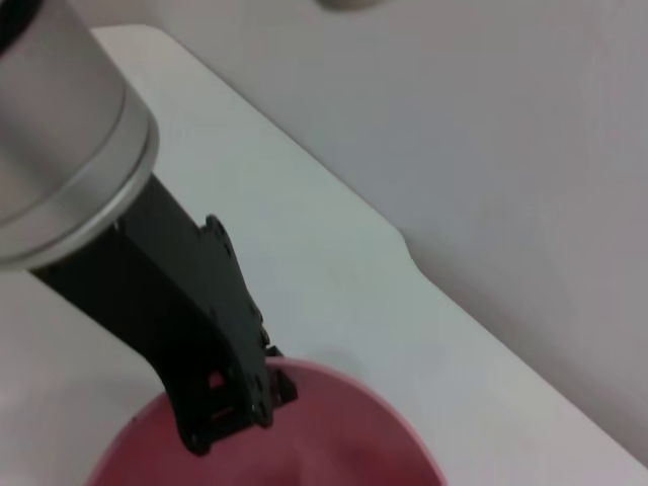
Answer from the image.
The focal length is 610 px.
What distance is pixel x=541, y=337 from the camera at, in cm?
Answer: Roughly 46.4 cm from the viewpoint.
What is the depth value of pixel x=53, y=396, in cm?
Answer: 33.6 cm or so.
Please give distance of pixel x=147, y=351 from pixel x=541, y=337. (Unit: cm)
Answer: Straight line: 32.8 cm.
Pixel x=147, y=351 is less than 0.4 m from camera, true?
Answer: Yes
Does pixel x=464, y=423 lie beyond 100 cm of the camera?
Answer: No
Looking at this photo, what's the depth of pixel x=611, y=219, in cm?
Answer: Maybe 39.3 cm.
